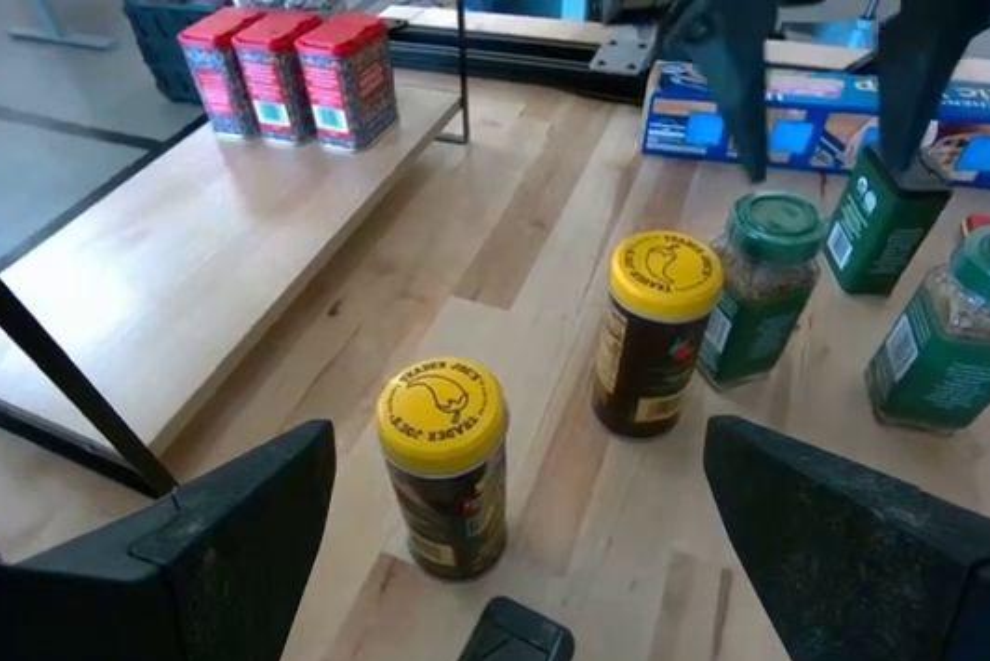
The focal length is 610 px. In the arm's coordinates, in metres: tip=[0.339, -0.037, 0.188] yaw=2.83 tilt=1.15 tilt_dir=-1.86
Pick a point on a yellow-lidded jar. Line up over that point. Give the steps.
Yellow-lidded jar: pixel (443, 406)
Where the gripper would land: (506, 657)
Gap right in the picture ~ -0.019 m
Gap up in the picture ~ 0.075 m
Picture right, in the arm's axes = (cos(yaw), sin(yaw)) = (cos(2.83), sin(2.83)) = (-0.952, 0.307)
Picture up, in the arm's axes = (-sin(yaw), cos(yaw)) = (-0.307, -0.952)
Move = gap right * picture right + gap up * picture up = -0.019 * (-0.952, 0.307) + 0.075 * (-0.307, -0.952) = (-0.005, -0.077) m
New position = tip + move = (0.339, -0.037) + (-0.005, -0.077) = (0.334, -0.114) m
Distance to move = sqrt((-0.005)**2 + (-0.077)**2) = 0.077 m
Lined up to begin with (within 0.02 m)? 0.077 >= 0.02, so no
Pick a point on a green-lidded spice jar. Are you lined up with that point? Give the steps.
Green-lidded spice jar: pixel (968, 334)
Where the gripper would land: (506, 657)
Gap right in the picture ~ 0.217 m
Gap up in the picture ~ 0.132 m
Picture right, in the arm's axes = (cos(yaw), sin(yaw)) = (cos(2.83), sin(2.83)) = (-0.952, 0.307)
Picture up, in the arm's axes = (-sin(yaw), cos(yaw)) = (-0.307, -0.952)
Move = gap right * picture right + gap up * picture up = 0.217 * (-0.952, 0.307) + 0.132 * (-0.307, -0.952) = (-0.247, -0.059) m
New position = tip + move = (0.339, -0.037) + (-0.247, -0.059) = (0.092, -0.096) m
Distance to move = sqrt((-0.247)**2 + (-0.059)**2) = 0.254 m
Lined up (within 0.02 m)? 0.254 >= 0.02, so no
